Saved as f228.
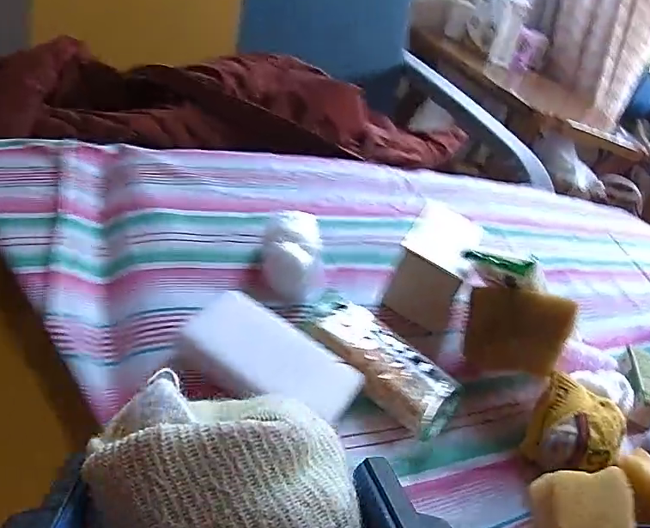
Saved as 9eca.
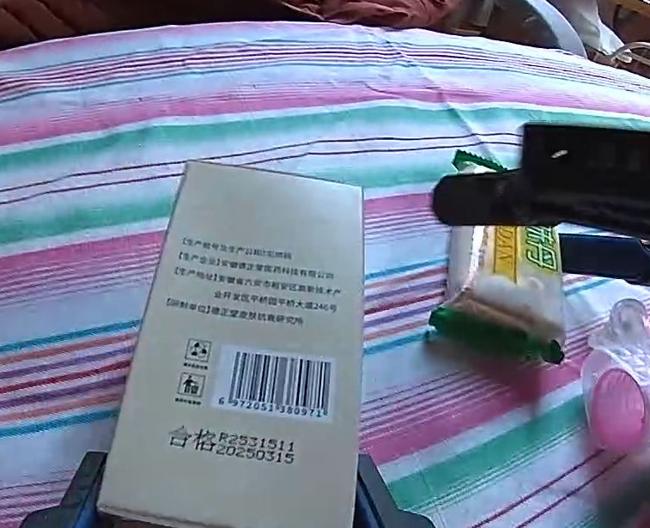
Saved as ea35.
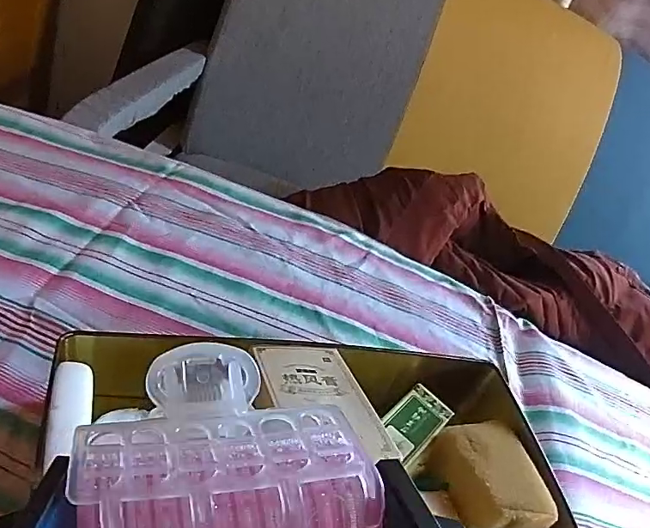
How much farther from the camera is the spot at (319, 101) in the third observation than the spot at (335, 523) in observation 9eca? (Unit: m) 0.869 m
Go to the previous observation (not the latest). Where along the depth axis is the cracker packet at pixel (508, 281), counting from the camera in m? around 0.203 m
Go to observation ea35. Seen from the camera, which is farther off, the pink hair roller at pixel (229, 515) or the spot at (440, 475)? the spot at (440, 475)
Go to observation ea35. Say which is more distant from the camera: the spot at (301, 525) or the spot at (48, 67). the spot at (48, 67)
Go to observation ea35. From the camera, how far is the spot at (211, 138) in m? around 0.992 m
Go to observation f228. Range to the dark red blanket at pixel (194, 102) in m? around 0.581 m
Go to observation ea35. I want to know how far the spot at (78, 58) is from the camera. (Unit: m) around 1.218 m
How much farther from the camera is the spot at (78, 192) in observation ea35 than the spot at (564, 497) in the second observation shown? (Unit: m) 0.260 m
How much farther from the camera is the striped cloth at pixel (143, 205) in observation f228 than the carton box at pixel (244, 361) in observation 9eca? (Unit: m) 0.294 m
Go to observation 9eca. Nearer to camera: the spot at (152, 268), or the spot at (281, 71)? the spot at (152, 268)
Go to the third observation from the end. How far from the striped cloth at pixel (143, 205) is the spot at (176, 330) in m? around 0.136 m
